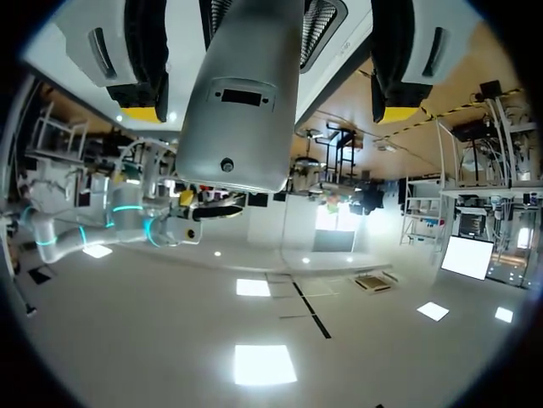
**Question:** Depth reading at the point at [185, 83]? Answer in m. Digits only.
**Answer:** 0.27

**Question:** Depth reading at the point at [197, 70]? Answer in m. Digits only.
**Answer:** 0.23

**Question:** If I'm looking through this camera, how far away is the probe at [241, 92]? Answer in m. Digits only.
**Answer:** 0.07

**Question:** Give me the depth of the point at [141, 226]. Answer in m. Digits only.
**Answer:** 0.42

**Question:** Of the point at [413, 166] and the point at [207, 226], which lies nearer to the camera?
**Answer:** point at [413, 166]

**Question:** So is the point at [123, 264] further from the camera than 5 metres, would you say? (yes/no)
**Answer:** no

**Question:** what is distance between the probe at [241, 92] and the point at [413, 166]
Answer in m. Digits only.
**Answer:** 3.95

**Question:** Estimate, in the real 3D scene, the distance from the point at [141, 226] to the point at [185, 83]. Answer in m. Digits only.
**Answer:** 0.40

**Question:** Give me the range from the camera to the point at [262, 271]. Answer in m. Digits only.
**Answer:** 3.77

